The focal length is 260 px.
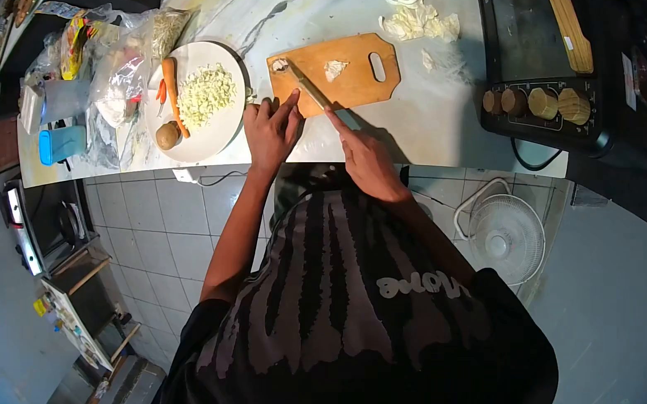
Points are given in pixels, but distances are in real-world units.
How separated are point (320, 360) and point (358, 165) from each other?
0.287 meters

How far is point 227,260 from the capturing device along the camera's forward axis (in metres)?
0.404

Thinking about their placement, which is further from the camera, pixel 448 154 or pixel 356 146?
pixel 448 154

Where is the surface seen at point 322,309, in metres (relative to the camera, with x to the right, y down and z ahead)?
(-0.001, 0.103, 0.228)

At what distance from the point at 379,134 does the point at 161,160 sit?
0.483m

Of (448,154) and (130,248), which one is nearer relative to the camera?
(448,154)

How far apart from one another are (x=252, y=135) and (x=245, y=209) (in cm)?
13.2

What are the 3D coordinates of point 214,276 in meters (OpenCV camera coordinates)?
(-0.186, 0.126, 0.394)

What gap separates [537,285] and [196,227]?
8.558 feet

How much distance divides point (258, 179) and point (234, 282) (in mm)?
185

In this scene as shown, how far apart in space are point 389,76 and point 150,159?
1.833 ft

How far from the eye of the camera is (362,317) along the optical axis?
201 mm

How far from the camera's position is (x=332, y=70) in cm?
41.1

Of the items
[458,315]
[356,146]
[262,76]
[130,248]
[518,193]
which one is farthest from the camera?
[130,248]

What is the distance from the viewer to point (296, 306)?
22.8 cm

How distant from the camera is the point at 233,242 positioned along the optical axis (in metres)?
0.418

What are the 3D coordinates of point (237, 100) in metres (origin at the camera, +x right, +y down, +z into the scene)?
(-0.166, -0.196, 0.444)

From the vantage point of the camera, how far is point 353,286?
240 mm

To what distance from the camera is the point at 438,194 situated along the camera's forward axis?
1425mm

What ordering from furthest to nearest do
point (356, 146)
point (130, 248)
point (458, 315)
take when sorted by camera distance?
point (130, 248), point (356, 146), point (458, 315)

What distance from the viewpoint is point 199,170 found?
0.702 m

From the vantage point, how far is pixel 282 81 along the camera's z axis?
427mm

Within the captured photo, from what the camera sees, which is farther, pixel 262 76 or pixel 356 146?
pixel 262 76
